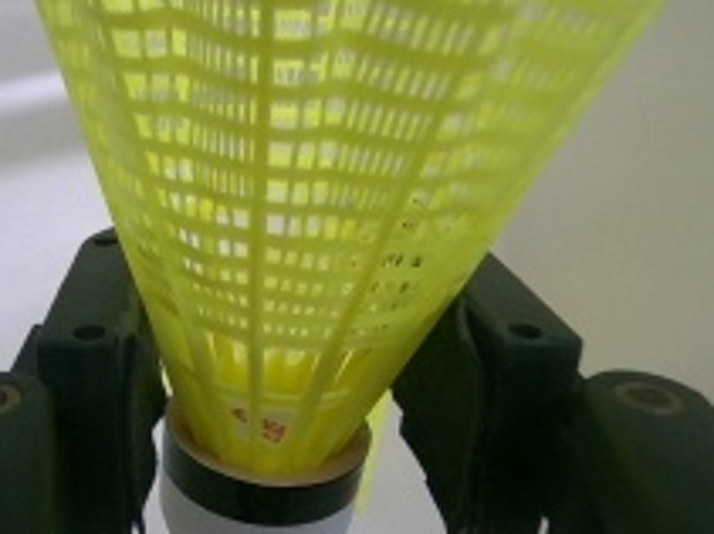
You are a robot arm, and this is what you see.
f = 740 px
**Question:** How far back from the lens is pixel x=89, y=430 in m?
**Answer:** 0.078 m

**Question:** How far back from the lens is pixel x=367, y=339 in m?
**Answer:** 0.082 m

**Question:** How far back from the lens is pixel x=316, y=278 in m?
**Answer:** 0.074 m

